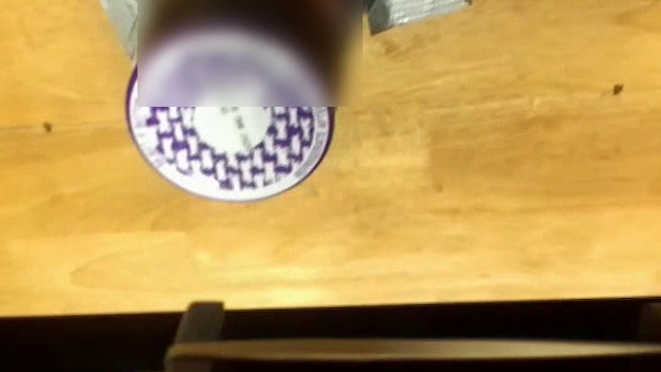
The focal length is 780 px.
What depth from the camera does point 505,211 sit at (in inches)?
16.60

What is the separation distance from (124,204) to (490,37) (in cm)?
21.6

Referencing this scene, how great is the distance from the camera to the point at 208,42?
0.222 m

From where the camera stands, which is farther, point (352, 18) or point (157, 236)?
point (157, 236)

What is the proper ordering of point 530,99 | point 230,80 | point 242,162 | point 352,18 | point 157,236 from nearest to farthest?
point 230,80 < point 242,162 < point 352,18 < point 530,99 < point 157,236

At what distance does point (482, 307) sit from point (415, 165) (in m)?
0.122

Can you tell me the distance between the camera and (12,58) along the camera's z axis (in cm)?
37.8

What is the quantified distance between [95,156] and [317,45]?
0.719ft

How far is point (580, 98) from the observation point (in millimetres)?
381

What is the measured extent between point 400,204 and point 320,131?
0.184 metres

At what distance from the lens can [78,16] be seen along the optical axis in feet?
1.194

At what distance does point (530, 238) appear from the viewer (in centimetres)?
43.1

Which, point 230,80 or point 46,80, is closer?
point 230,80

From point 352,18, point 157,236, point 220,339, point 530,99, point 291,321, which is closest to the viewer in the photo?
point 220,339

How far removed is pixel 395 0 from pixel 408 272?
0.166 metres

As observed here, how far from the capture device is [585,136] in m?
0.393

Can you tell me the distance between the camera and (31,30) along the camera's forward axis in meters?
0.369

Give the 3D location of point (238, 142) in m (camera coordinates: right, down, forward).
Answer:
(-0.029, -0.014, 0.245)

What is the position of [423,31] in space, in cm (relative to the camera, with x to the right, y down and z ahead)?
(4.2, -7.1, 36.3)

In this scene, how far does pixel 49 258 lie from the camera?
0.459 metres

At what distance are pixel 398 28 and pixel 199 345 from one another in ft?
0.840

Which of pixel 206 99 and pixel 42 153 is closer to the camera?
pixel 206 99

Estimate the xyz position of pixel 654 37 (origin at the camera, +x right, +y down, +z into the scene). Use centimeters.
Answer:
(14.5, -6.6, 36.1)
